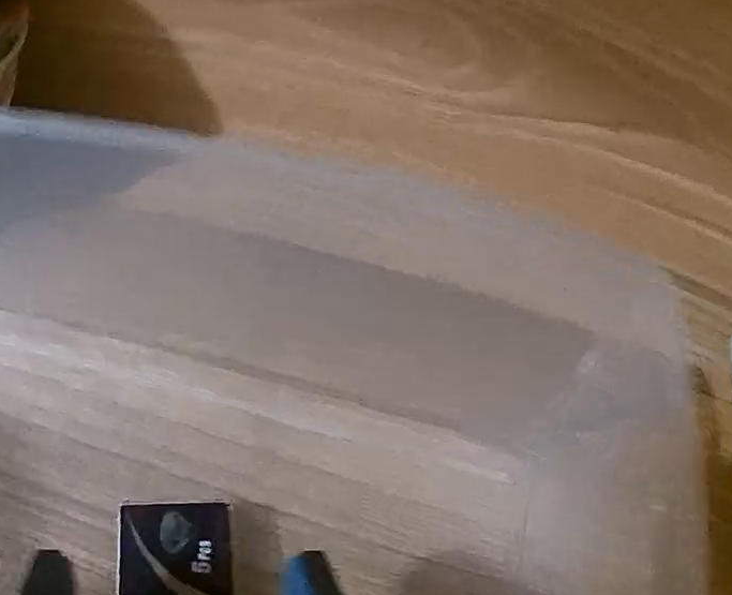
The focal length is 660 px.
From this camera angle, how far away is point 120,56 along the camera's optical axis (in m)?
0.230

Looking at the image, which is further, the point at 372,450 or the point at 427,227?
the point at 372,450

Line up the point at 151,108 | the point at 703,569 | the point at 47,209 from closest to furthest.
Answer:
the point at 703,569
the point at 47,209
the point at 151,108

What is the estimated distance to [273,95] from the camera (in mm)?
237

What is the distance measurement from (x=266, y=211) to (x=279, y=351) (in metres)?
0.047

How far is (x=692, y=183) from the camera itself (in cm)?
22.6

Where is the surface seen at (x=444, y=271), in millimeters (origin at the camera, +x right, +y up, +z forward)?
(17, 6, 142)

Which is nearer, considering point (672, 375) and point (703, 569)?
point (703, 569)

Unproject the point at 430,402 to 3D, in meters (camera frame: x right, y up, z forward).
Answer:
(0.018, -0.027, 0.177)

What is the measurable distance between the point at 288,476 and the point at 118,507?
0.147 ft

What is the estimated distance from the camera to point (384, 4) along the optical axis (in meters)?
0.206

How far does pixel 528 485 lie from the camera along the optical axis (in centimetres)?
17.5

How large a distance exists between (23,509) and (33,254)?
0.221 feet

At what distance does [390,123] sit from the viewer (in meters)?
0.238

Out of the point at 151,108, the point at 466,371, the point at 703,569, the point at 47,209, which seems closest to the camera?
the point at 703,569

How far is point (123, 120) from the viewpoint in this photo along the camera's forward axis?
9.81 inches

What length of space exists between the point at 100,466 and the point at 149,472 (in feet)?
0.043

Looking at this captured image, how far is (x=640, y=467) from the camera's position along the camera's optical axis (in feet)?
0.394

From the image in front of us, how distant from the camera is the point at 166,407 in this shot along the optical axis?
6.73 inches

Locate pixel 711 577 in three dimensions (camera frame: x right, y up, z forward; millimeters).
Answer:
(114, -78, 175)

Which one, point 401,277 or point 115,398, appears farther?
point 115,398

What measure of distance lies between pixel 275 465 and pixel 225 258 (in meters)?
0.056

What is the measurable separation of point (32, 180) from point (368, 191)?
76 mm
